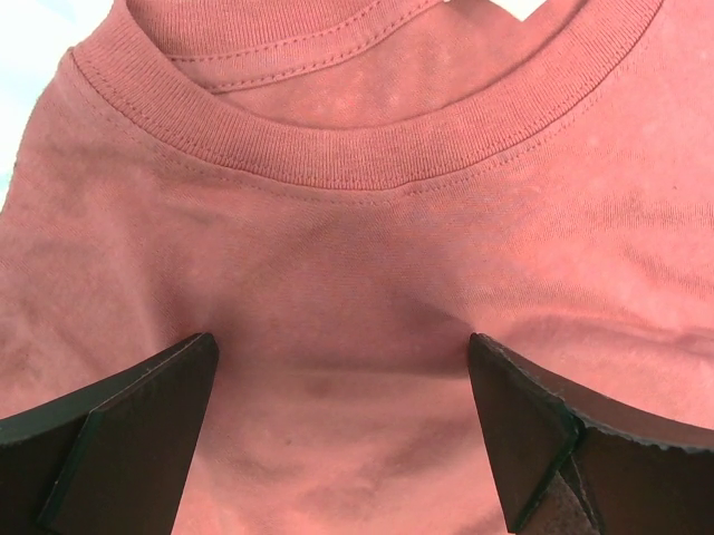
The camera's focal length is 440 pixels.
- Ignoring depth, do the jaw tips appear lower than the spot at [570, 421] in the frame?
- No.
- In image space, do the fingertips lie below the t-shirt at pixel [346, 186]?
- Yes.
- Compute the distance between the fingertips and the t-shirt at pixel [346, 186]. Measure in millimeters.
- 53 mm away.
